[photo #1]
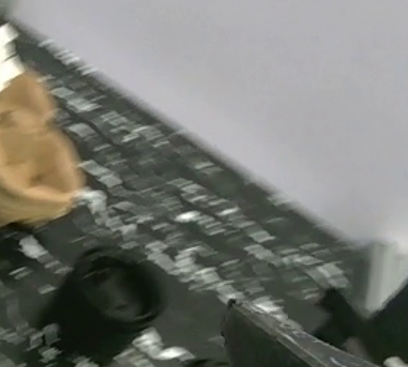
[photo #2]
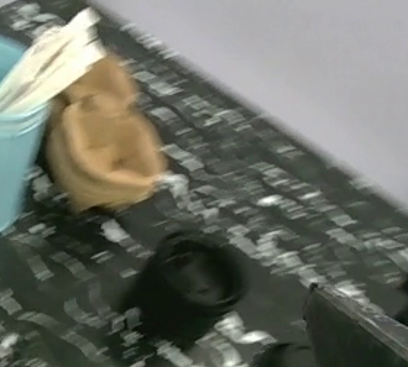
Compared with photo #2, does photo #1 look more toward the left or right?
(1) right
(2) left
(1)

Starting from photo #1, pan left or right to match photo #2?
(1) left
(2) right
(1)

